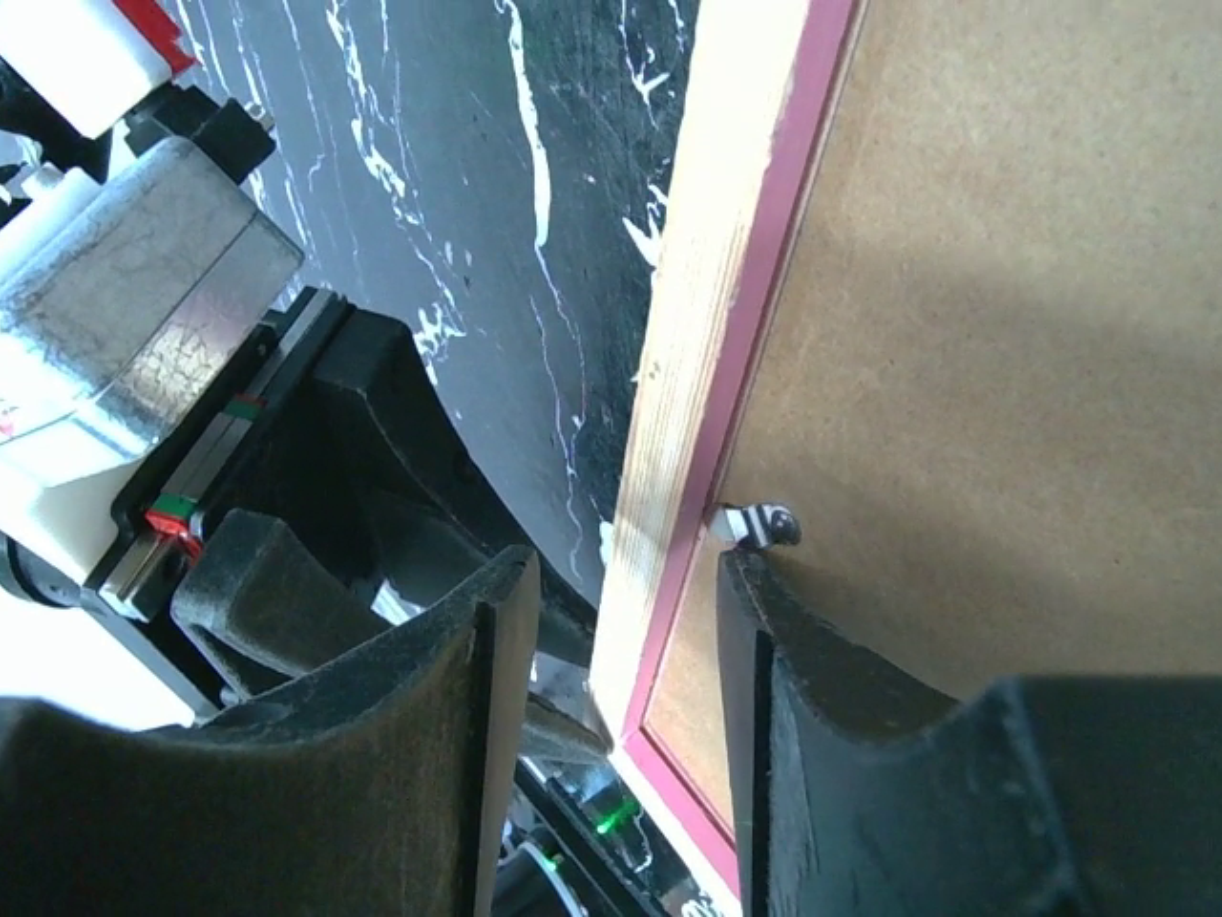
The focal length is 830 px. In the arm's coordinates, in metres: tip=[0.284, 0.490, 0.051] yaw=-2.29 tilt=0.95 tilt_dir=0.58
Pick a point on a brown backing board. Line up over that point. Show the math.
Brown backing board: pixel (1106, 430)
Going straight down, the gripper lands at: (673, 538)
Offset right in the picture ≈ 0.061 m
Offset up in the picture ≈ 0.055 m
Picture right, in the arm's axes = (cos(yaw), sin(yaw)) = (cos(-2.29), sin(-2.29)) = (-0.659, -0.752)
Picture up, in the arm's axes = (-sin(yaw), cos(yaw)) = (0.752, -0.659)
Move = offset right × picture right + offset up × picture up = 0.061 × (-0.659, -0.752) + 0.055 × (0.752, -0.659) = (0.001, -0.082) m
Target = tip + move = (0.284, 0.490) + (0.001, -0.082) = (0.285, 0.408) m
Length of the move = √(0.001² + (-0.082)²) = 0.082 m
Lined up before the move (within 0.02 m)? 0.082 ≥ 0.02, so no
